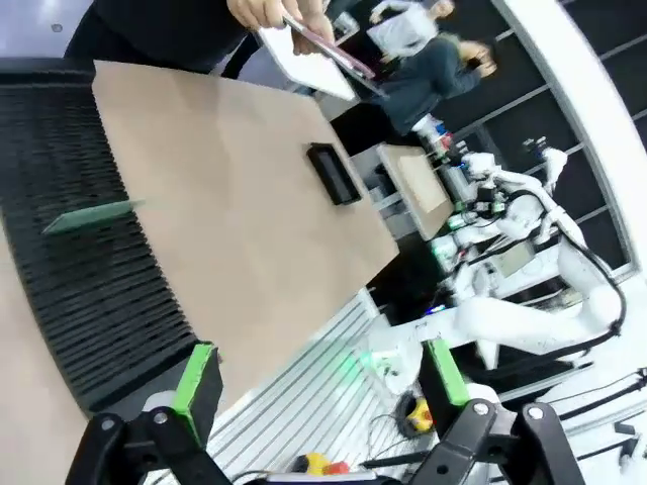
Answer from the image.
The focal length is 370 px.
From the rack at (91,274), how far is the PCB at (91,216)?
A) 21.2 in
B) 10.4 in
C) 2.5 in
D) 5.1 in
C) 2.5 in
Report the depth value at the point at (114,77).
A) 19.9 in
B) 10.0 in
A) 19.9 in
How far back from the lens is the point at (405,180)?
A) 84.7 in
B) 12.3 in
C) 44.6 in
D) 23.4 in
A) 84.7 in
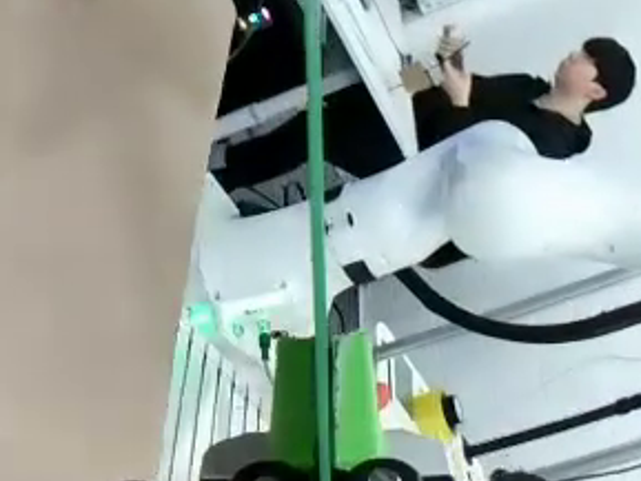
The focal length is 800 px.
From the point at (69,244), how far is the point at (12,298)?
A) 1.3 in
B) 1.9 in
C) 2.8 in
C) 2.8 in
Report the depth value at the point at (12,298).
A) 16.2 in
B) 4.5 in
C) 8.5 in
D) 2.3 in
A) 16.2 in
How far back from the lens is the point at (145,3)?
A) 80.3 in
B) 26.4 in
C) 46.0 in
B) 26.4 in
